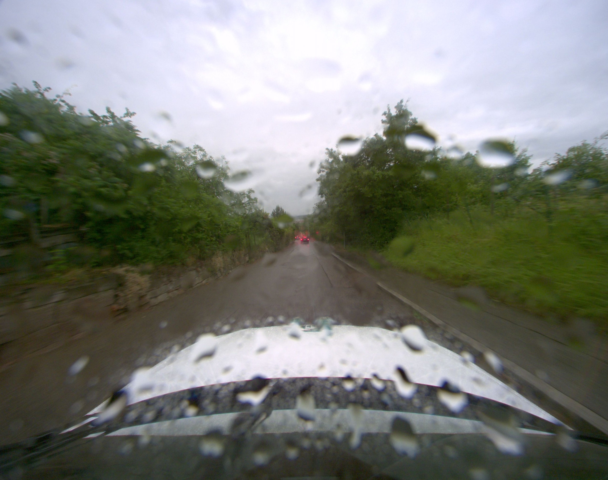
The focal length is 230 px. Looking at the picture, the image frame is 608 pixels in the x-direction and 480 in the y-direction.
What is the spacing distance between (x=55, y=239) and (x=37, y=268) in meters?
0.46

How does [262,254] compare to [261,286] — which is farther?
[262,254]

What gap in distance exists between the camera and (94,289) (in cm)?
360

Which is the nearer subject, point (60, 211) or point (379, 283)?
point (60, 211)

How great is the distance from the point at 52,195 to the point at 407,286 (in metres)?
7.55

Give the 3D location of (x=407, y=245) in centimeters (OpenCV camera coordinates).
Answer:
(415, 29, 949)

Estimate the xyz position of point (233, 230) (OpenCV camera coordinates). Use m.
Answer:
(-3.63, -0.36, 11.05)

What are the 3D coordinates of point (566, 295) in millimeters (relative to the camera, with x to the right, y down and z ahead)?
(3759, 813, 3315)

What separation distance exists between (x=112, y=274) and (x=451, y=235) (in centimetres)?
851

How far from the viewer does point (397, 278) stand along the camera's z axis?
694 cm

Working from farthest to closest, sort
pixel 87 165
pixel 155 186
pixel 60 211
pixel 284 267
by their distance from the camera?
1. pixel 284 267
2. pixel 155 186
3. pixel 87 165
4. pixel 60 211

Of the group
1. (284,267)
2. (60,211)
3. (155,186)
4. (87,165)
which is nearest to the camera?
(60,211)

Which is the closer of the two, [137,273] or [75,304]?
[75,304]

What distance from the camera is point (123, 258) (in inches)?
176

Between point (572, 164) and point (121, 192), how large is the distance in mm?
19562

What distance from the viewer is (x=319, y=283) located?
23.6ft

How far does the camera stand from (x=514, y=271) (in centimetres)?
417

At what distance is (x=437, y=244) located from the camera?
7181 mm

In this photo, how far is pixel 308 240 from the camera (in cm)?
4897

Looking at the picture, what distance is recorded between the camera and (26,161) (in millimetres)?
4434

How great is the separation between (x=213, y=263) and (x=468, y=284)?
7631 millimetres

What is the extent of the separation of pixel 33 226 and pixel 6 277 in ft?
2.34

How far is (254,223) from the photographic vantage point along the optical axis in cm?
2378
